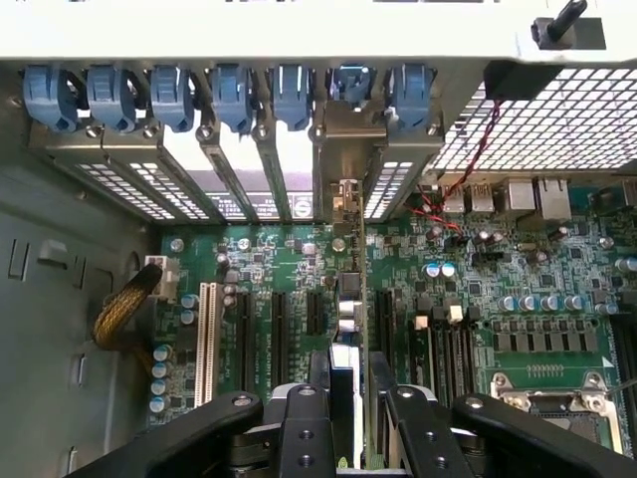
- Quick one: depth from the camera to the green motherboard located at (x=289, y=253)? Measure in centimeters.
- about 24.4 centimeters
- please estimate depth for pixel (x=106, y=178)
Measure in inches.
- about 6.6 inches
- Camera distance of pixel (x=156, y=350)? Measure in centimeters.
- about 22.4 centimeters
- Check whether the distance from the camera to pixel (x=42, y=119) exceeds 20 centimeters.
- no
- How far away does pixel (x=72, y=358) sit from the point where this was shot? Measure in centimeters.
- about 16.7 centimeters
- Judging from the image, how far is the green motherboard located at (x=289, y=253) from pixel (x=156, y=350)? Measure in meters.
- about 0.095 meters
